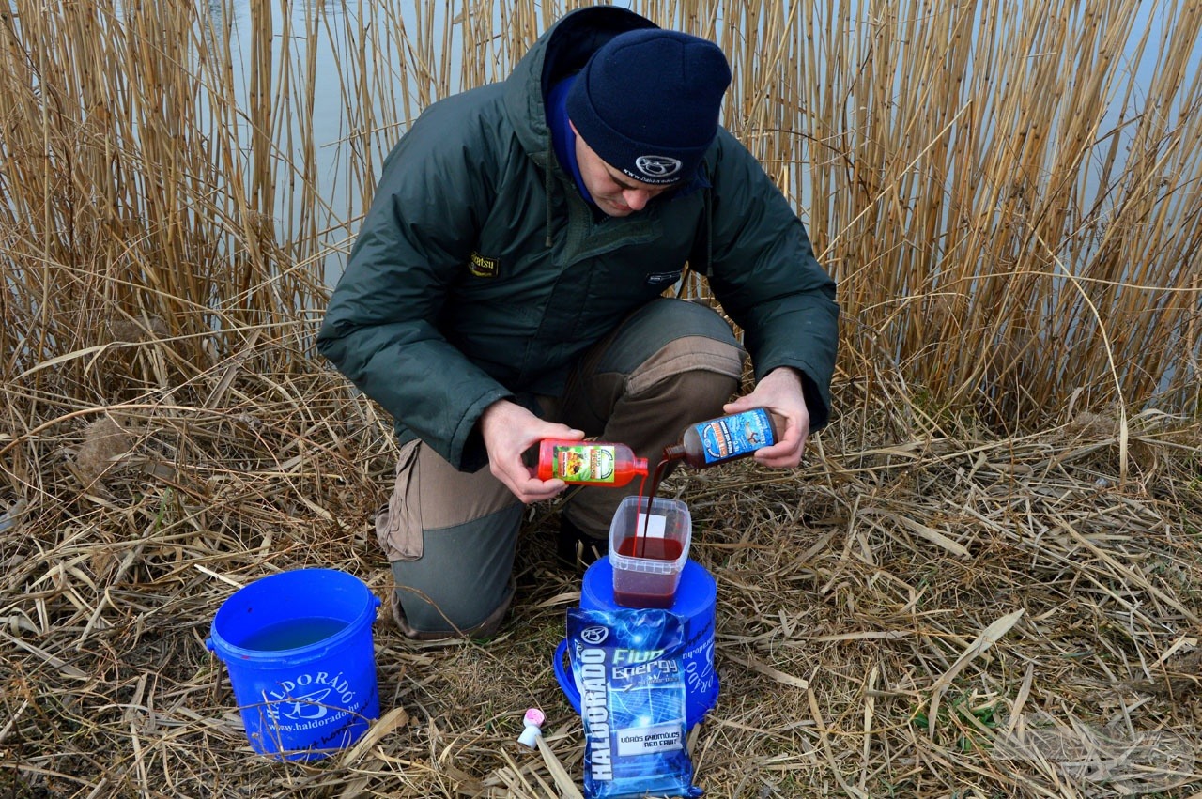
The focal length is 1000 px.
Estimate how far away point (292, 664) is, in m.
1.655
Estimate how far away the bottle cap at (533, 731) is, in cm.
174.0
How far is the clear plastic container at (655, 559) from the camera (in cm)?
182.4
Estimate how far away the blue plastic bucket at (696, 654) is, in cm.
176.2
